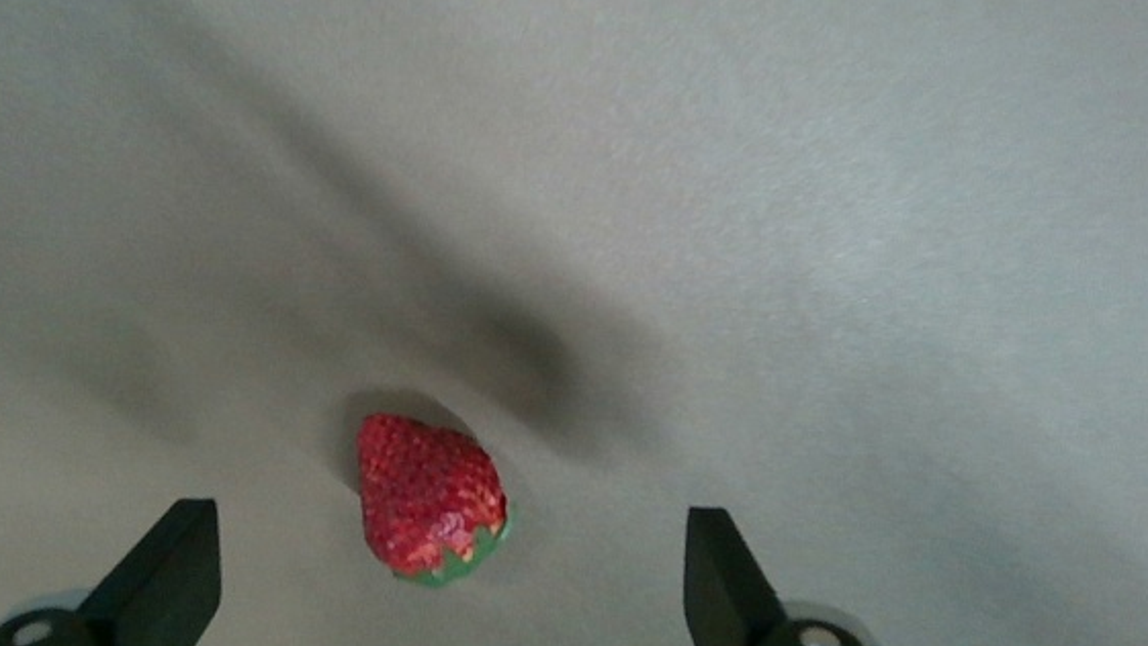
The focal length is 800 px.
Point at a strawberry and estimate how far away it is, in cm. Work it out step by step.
Pixel: (432, 495)
Edge pixels: (427, 423), (440, 582)
Size in pixels = sqrt((440 - 427)^2 + (582 - 423)^2) = 160 px
Actual size: about 3.3 cm
Distance = focal length * actual size / size in pixels = 800 * 3.3 / 160 = 16.5 cm
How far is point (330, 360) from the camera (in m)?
0.173
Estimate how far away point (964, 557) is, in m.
0.182
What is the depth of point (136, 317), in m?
0.171
